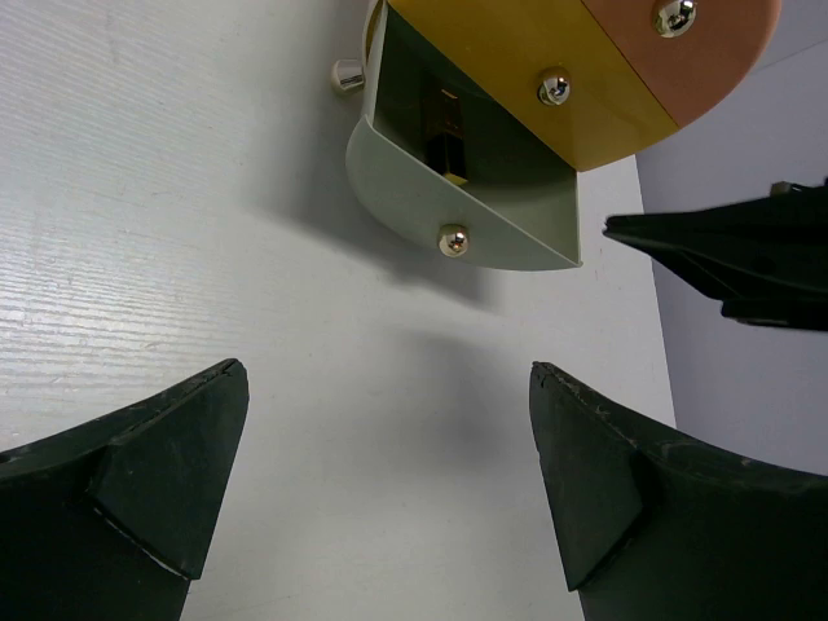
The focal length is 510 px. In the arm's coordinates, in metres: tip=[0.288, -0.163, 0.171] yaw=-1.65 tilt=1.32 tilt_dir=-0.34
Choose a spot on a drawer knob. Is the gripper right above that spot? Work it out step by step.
Drawer knob: at (453, 241)
Going straight down, the gripper lands at: (174, 418)
Offset right in the image ≈ 0.140 m
Offset up in the image ≈ 0.124 m
Image right, in the arm's axes = (cos(yaw), sin(yaw)) = (cos(-1.65), sin(-1.65)) = (-0.079, -0.997)
Image up, in the arm's axes = (-sin(yaw), cos(yaw)) = (0.997, -0.079)
Move = offset right × image right + offset up × image up = 0.140 × (-0.079, -0.997) + 0.124 × (0.997, -0.079) = (0.113, -0.149) m
New position = tip + move = (0.288, -0.163) + (0.113, -0.149) = (0.401, -0.312) m
Length of the move = √(0.113² + (-0.149)²) = 0.187 m
Lined up (within 0.02 m)? 0.187 ≥ 0.02, so no
